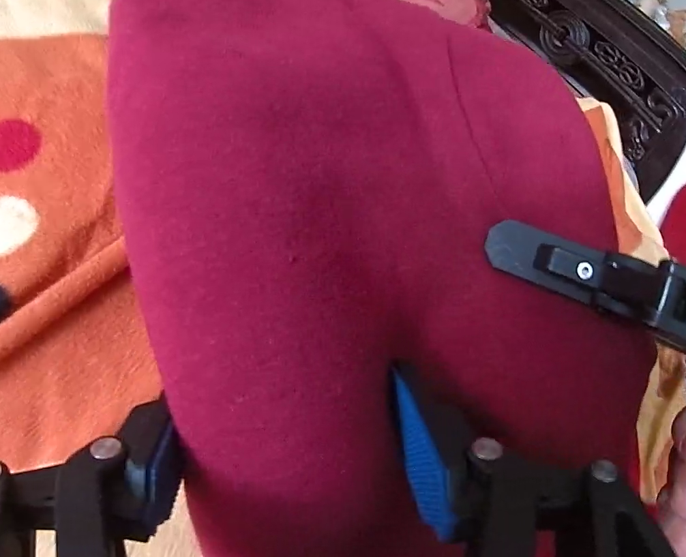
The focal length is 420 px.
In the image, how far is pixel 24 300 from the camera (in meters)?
0.131

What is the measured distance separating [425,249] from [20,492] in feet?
0.430

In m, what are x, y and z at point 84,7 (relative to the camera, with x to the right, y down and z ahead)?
(-0.160, -0.174, 0.186)

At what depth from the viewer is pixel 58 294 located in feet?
0.434

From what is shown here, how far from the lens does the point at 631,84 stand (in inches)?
31.44

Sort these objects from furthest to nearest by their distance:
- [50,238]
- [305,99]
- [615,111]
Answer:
[615,111], [50,238], [305,99]

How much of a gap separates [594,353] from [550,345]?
25 millimetres

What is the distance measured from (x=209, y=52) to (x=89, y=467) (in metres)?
0.115

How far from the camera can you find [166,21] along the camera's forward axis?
0.106 meters

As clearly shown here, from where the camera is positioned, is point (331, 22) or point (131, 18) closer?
point (131, 18)

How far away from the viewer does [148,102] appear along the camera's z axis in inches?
3.90

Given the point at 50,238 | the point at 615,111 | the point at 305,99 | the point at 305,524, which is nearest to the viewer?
the point at 305,524

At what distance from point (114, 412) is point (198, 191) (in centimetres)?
9.6

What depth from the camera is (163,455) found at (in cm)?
7.8

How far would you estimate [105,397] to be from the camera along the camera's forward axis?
13.5 cm

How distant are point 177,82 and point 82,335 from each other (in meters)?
0.101

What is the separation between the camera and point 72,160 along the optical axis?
150mm

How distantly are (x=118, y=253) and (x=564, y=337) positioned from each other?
0.574 ft

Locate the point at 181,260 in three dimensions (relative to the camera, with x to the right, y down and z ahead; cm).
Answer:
(-3.9, -0.4, 9.6)

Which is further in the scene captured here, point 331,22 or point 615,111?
point 615,111

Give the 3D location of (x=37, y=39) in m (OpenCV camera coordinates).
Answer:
(-0.167, -0.134, 0.158)

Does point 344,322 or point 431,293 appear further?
point 431,293

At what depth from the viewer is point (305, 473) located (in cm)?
9.2
